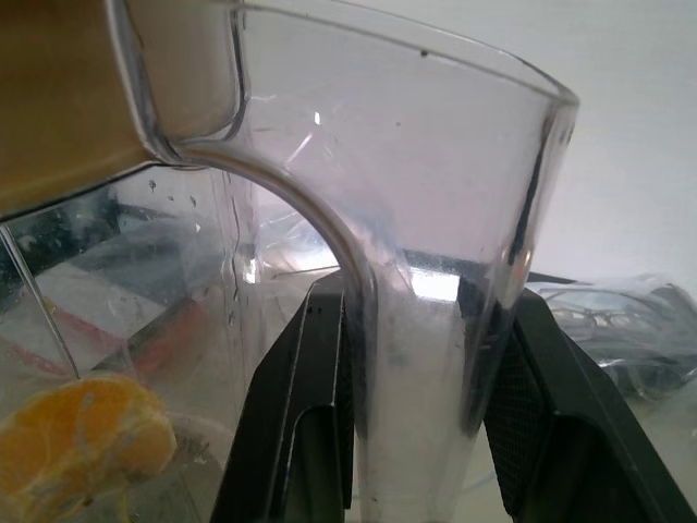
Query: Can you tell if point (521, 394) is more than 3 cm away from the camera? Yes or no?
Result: yes
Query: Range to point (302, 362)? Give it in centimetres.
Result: 6.5
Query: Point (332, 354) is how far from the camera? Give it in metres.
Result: 0.066
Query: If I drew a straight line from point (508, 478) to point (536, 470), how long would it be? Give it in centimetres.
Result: 0.9
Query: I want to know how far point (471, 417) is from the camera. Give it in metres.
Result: 0.075
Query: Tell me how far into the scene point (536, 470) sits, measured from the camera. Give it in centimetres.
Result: 6.2
